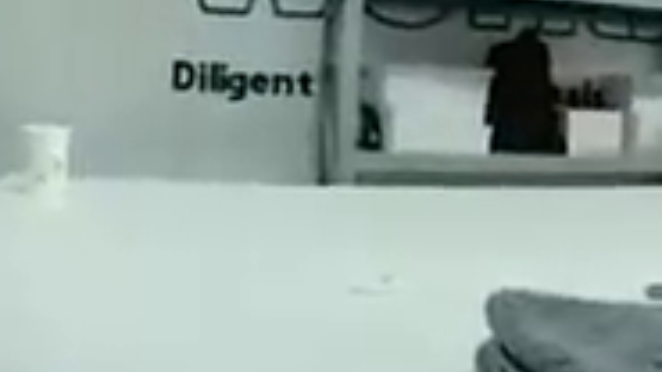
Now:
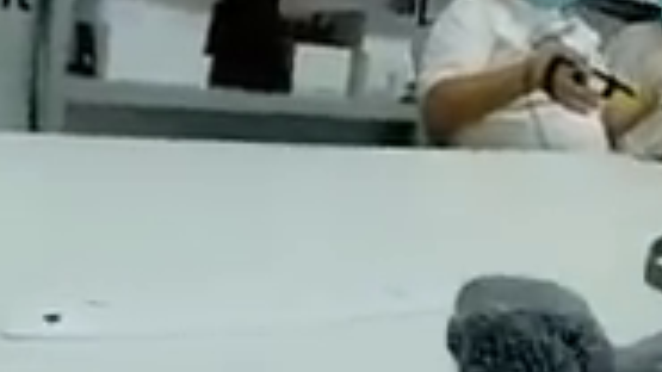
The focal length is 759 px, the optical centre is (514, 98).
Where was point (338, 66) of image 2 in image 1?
[610, 127]
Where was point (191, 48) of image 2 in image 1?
[471, 120]
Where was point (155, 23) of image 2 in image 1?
[435, 99]
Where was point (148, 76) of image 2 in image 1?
[433, 147]
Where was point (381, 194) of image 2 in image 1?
[644, 215]
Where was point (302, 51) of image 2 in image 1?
[575, 116]
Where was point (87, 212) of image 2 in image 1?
[407, 230]
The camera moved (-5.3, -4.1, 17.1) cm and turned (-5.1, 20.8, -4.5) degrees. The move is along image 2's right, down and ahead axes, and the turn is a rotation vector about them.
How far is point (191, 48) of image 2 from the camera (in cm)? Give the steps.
In image 1: (471, 120)
Lens distortion: too large to triangulate
Depth by eye ~ 243.9 cm
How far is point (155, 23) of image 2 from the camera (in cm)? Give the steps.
In image 1: (435, 99)
Lens distortion: too large to triangulate
Depth by eye ~ 232.5 cm
